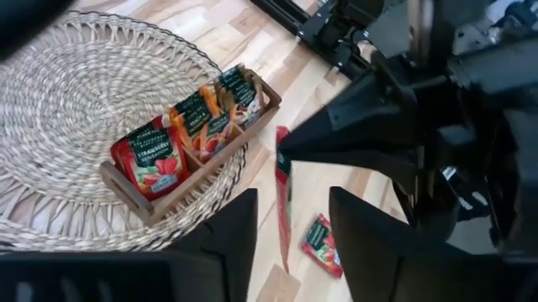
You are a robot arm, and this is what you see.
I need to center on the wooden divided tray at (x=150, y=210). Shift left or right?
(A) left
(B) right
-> (A) left
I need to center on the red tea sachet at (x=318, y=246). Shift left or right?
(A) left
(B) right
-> (B) right
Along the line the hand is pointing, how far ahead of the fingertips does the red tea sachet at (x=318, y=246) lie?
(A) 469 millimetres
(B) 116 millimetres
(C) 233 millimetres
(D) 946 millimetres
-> (C) 233 millimetres
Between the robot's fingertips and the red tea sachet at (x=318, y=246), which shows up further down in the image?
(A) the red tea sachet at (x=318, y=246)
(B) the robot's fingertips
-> (A) the red tea sachet at (x=318, y=246)
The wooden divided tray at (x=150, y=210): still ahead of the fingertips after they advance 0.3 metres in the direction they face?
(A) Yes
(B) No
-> (B) No
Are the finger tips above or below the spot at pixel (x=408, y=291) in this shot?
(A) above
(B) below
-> (A) above
